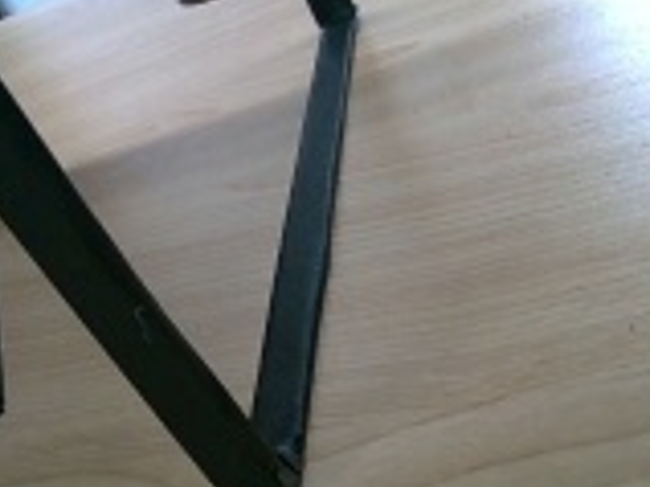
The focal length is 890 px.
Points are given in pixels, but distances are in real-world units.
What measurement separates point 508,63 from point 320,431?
126 mm

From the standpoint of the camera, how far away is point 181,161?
286 millimetres

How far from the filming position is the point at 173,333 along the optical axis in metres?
0.139

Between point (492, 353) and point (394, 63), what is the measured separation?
0.130 meters

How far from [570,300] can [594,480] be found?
0.041 m

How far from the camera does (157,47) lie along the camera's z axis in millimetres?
379

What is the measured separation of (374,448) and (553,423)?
3.3 cm

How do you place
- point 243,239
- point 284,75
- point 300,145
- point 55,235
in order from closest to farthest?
point 55,235 → point 243,239 → point 300,145 → point 284,75

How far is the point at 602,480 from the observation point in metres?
0.144

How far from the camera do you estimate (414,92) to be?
0.853ft

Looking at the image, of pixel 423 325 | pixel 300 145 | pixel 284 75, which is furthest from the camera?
pixel 284 75

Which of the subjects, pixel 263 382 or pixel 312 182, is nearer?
pixel 263 382

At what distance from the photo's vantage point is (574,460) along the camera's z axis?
14.9 centimetres

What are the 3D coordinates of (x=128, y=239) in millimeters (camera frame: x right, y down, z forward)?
(-59, -1, 261)

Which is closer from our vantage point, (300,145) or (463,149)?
(463,149)

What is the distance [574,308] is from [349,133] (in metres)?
0.102

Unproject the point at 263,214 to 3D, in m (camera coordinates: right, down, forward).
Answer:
(-0.017, -0.008, 0.242)

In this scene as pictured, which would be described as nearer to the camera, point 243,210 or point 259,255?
point 259,255

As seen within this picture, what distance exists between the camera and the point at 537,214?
0.649 ft

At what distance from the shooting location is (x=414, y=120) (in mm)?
247

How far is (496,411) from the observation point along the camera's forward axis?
0.162 meters

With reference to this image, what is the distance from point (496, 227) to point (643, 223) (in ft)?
0.101

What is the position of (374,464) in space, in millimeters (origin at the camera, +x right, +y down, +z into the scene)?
(9, 40, 164)
